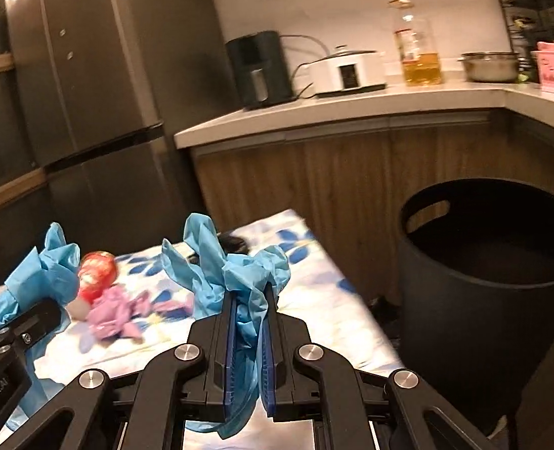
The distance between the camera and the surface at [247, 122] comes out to 33.1 inches.
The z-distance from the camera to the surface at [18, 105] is 39.0 inches.
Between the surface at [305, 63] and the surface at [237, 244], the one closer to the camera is the surface at [237, 244].
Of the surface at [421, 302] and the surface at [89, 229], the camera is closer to the surface at [421, 302].
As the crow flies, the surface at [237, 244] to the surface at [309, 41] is 44.2 inches.
